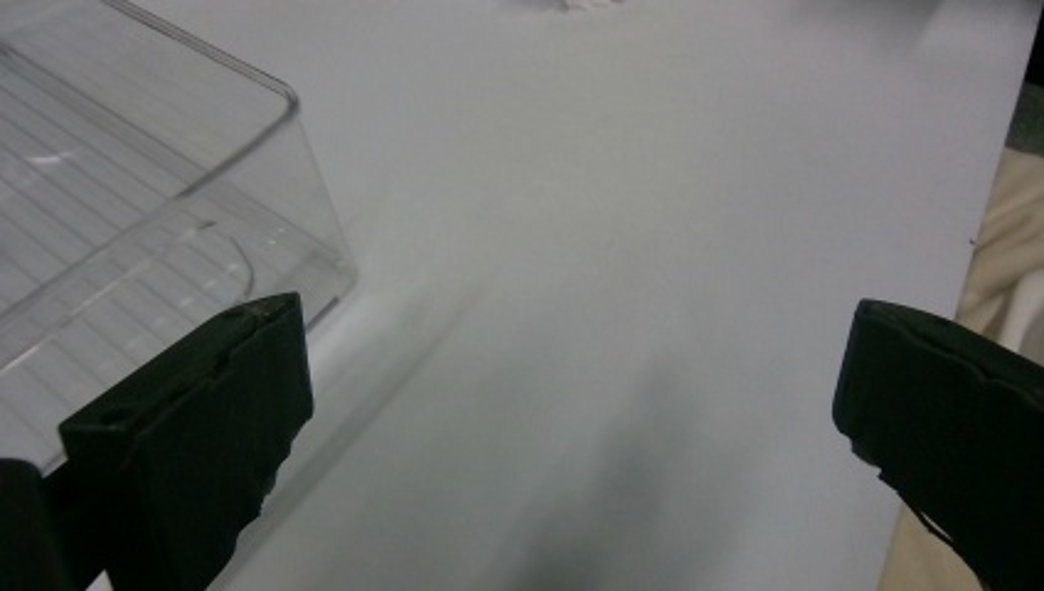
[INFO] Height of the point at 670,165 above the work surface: 0.0 inches
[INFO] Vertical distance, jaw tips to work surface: 2.7 inches
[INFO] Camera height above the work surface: 6.6 inches
